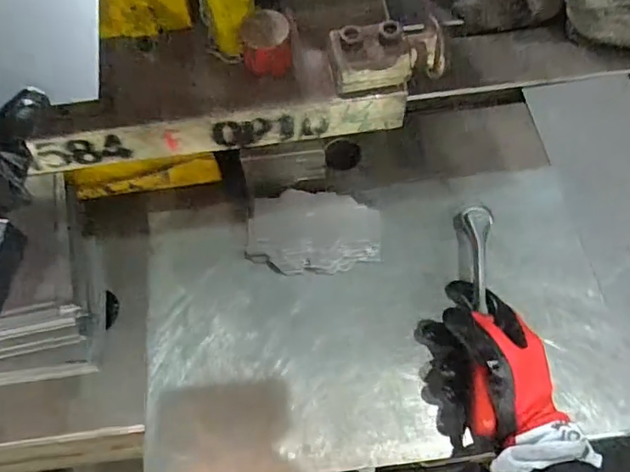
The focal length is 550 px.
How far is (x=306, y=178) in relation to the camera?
0.530 metres

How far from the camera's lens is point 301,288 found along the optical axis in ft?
1.672

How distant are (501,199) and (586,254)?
9.3 centimetres

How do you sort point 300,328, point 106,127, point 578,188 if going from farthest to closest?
point 578,188 > point 300,328 > point 106,127

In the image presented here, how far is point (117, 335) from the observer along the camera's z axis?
0.515 meters

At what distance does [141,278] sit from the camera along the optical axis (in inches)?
21.41

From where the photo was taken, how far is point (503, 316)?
45.9cm

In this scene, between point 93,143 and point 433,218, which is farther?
point 433,218

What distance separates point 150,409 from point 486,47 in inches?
20.62

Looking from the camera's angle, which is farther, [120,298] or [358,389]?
[120,298]

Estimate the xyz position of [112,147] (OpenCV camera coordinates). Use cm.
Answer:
(-17.2, -7.5, 46.8)

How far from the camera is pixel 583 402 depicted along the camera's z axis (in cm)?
46.8

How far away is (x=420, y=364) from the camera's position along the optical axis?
1.586 ft

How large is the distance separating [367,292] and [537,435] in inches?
7.47

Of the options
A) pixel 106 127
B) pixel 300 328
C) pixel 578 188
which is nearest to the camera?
pixel 106 127

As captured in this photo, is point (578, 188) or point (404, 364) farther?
point (578, 188)

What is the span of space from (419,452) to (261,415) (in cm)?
13.5

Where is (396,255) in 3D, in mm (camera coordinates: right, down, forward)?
(77, 19, 517)

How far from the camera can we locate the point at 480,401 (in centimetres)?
40.8

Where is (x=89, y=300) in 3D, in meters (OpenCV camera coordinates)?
(-0.207, 0.059, 0.506)

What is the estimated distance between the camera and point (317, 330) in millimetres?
499

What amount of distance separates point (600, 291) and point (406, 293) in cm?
17.9

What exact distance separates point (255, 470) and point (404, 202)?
0.916ft
